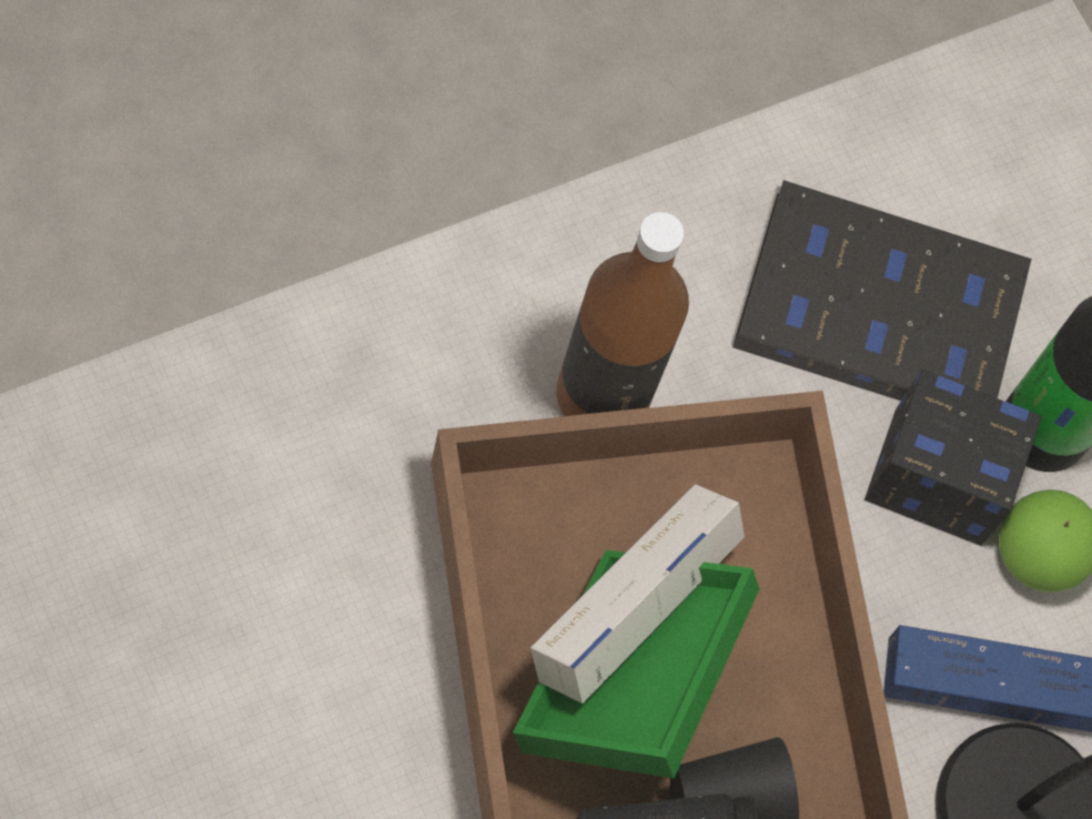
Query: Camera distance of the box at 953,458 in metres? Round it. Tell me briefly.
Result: 2.0 m from the camera.
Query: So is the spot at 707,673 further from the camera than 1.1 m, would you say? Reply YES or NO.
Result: YES
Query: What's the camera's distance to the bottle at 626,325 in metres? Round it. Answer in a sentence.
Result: It's 1.9 m away.
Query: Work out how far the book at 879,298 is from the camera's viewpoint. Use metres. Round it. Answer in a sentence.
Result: Its depth is about 2.1 m.
